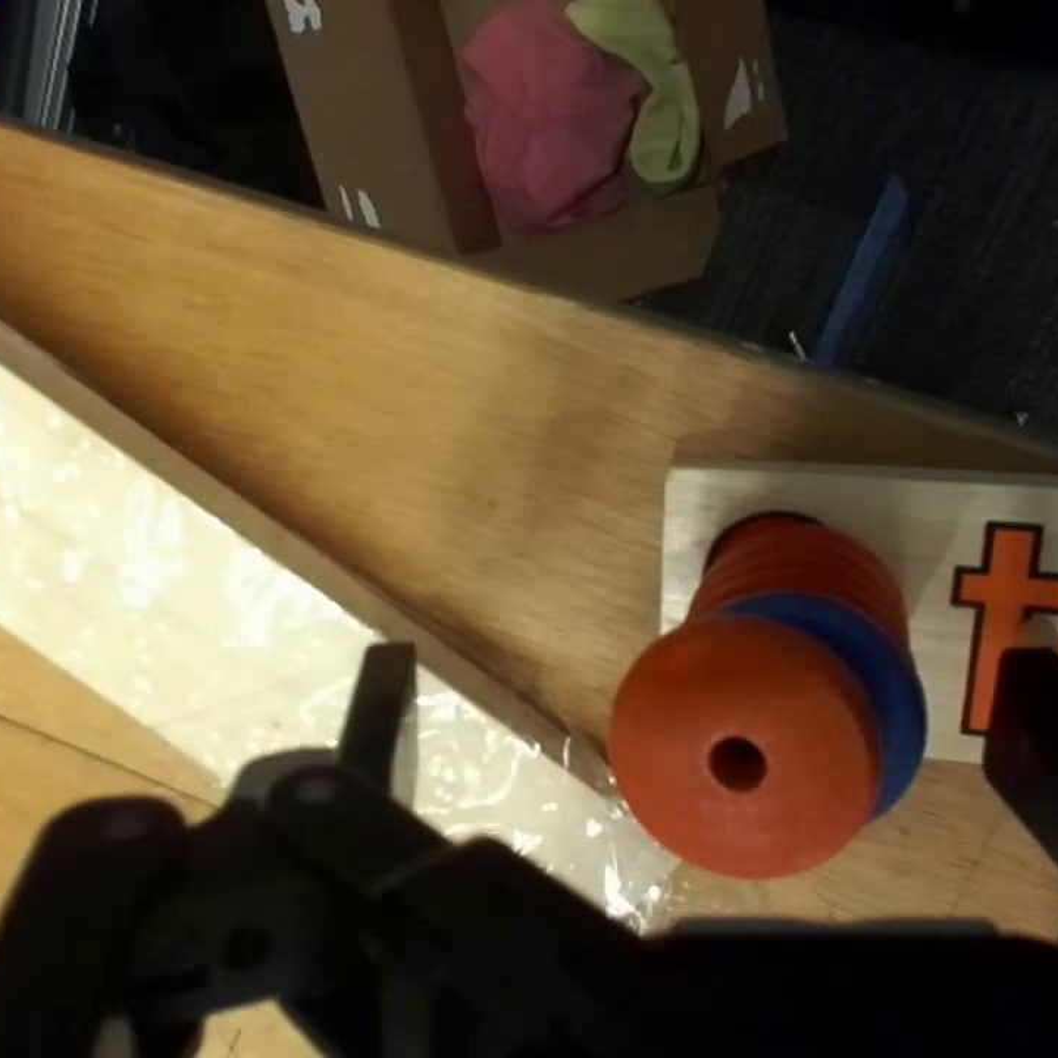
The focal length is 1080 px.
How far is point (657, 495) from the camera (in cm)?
21.4
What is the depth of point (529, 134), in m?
0.986
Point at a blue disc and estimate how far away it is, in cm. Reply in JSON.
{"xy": [900, 720], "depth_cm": 15.2}
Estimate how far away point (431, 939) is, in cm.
8.8
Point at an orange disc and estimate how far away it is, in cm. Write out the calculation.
Position in the image: (682, 764)
Endpoints: (608, 735), (878, 760)
Span in the image = √((878 - 608)² + (760 - 735)²) = 271 px
True span ≈ 3.6 cm
Depth = focal length × true span / span in the image = 1080 × 3.6 / 271 = 14.3 cm
